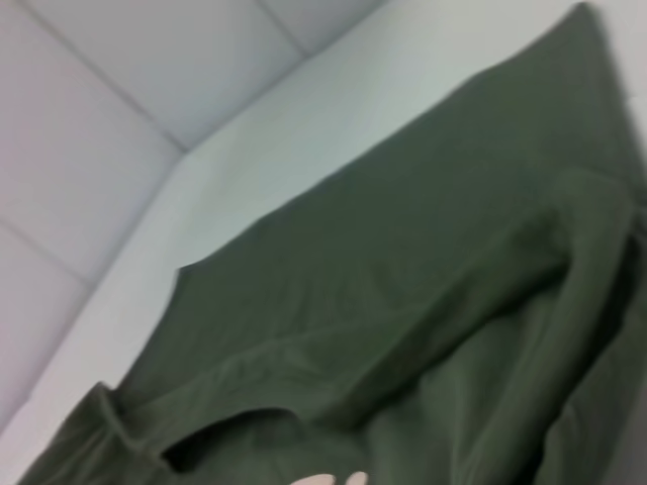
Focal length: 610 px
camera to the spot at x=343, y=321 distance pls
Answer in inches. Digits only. 16.8
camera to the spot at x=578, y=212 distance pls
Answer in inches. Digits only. 12.7
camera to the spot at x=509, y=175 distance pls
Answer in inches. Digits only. 15.8
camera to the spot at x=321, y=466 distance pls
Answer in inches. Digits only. 13.4
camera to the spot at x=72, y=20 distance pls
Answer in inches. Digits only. 44.8
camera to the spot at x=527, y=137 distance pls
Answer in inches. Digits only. 16.4
